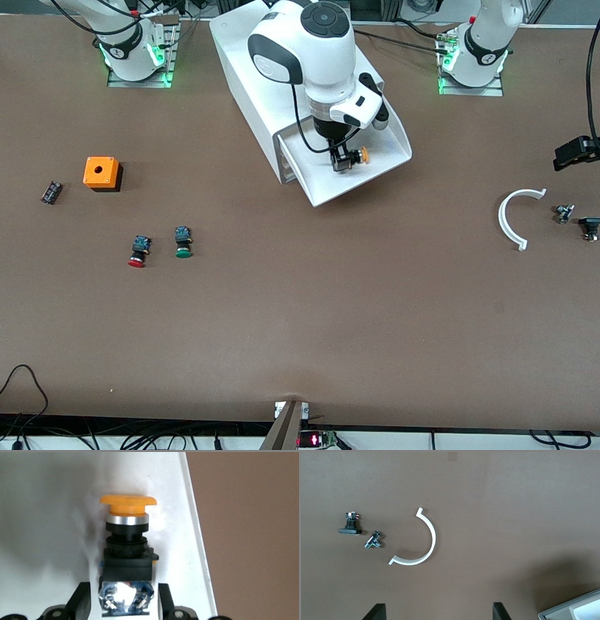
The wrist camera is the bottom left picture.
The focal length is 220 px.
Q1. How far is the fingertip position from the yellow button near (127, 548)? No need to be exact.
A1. 4 centimetres

